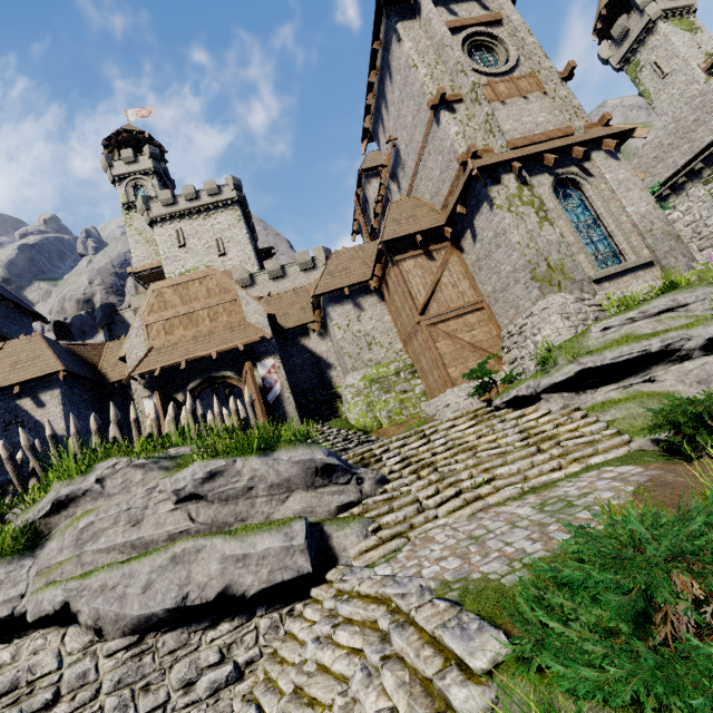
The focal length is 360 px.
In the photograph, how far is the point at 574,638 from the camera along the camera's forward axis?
2.77m

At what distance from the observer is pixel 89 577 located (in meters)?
6.18

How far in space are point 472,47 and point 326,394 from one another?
55.0 feet

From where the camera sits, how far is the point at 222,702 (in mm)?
6203

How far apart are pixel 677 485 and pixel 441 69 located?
16.3 metres

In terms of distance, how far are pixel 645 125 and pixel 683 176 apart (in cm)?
7761

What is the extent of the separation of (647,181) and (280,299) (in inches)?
951

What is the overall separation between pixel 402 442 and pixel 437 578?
5775mm

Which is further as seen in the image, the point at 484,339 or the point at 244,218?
the point at 244,218

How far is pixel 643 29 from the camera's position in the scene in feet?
128

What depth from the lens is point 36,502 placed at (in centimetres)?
745

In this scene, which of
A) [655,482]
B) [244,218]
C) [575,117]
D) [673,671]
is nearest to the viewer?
[673,671]

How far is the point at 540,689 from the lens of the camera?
270 cm

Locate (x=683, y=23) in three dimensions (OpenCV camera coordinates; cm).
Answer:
(3497, -3556, 3812)

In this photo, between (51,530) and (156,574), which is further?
(51,530)

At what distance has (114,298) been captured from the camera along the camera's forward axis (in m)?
79.6

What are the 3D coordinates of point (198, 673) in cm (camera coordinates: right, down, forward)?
(-278, 559, 629)

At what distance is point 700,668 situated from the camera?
208 centimetres

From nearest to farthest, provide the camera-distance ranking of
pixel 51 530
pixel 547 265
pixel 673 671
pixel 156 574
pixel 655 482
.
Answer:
pixel 673 671, pixel 655 482, pixel 156 574, pixel 51 530, pixel 547 265

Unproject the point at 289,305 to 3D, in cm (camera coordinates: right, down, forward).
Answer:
(-400, -301, 2114)

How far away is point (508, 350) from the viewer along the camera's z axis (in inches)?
529

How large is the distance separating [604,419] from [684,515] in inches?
285

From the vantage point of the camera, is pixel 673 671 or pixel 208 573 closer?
pixel 673 671
